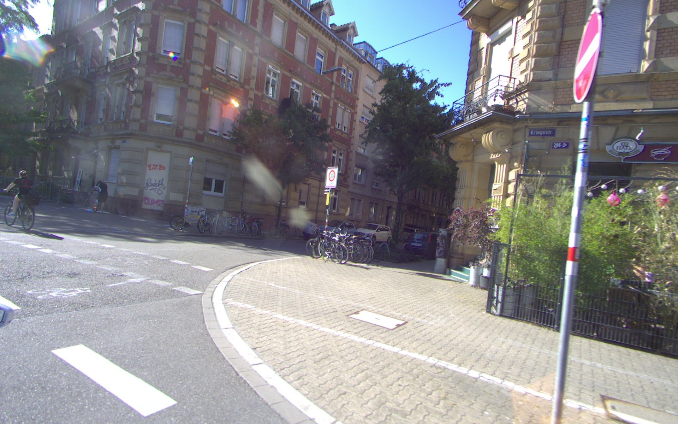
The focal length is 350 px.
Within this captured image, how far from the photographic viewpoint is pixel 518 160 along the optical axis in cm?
914

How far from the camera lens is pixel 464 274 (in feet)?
33.8

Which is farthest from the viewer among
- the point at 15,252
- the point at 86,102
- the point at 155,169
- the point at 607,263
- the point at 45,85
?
the point at 45,85

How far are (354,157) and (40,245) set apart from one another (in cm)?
2707

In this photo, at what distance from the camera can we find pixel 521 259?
6498 millimetres

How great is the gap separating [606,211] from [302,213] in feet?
76.3

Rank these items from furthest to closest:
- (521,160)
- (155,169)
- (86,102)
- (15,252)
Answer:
(86,102) → (155,169) → (521,160) → (15,252)

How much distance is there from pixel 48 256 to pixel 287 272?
196 inches

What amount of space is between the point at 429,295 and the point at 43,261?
25.6 ft

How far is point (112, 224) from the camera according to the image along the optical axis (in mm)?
15085

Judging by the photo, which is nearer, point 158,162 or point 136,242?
point 136,242

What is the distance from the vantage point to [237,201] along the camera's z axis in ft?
74.4

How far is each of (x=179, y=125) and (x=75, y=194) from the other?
9729mm

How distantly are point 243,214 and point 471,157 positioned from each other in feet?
51.7

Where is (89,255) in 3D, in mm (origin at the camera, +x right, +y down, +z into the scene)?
(-5623, 730, 7815)

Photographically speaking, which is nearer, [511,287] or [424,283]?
[511,287]

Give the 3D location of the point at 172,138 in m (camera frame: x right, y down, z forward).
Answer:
(-9.33, -4.44, 19.38)

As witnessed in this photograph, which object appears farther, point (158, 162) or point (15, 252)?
point (158, 162)

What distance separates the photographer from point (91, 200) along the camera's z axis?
69.6ft

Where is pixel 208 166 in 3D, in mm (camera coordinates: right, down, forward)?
(-7941, -3197, 20909)

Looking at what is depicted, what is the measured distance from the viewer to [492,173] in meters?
11.2

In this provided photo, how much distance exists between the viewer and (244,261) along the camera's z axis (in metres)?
9.90

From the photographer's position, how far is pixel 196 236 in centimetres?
1547
